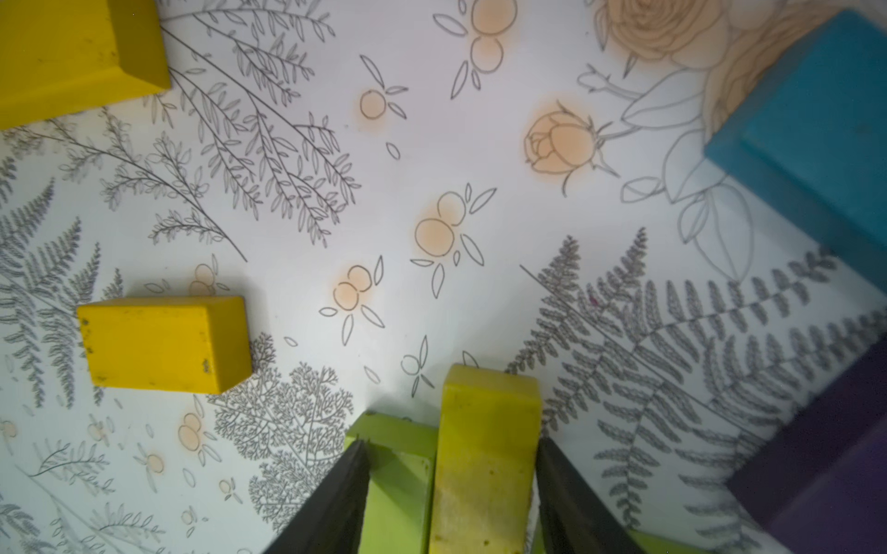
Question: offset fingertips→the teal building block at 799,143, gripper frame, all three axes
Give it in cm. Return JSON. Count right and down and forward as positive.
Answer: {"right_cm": 7.5, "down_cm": -8.3, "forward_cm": 1.0}

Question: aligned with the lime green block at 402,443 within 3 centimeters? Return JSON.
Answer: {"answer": true}

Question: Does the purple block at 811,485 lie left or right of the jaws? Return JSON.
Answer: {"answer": "right"}

